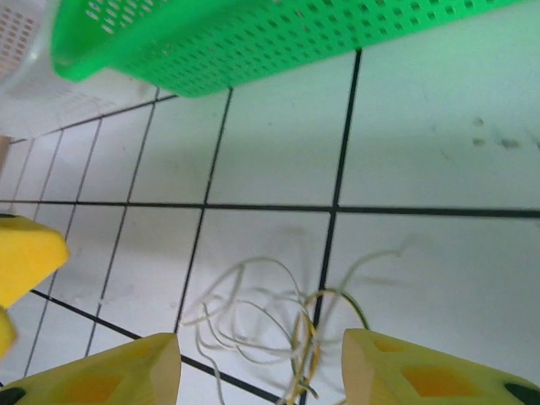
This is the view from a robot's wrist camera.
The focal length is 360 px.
In the wrist-mounted camera's picture, how far above or below the tool's aim does the green basket at [195, 45] appear? Use inches. Round it. Use signs: + is up.

3

left or right of the jaws: the white basket at [12, 94]

left

Looking at the image, is the green basket at [195, 45] situated on the gripper's left or right?

left

how far ahead along the gripper direction is the white basket at [12, 94]
Use inches. Round it.

10

How much further along its pointing direction must the tool tip go to reach the level of the green basket at [195, 45]? Use inches. Round it.

6

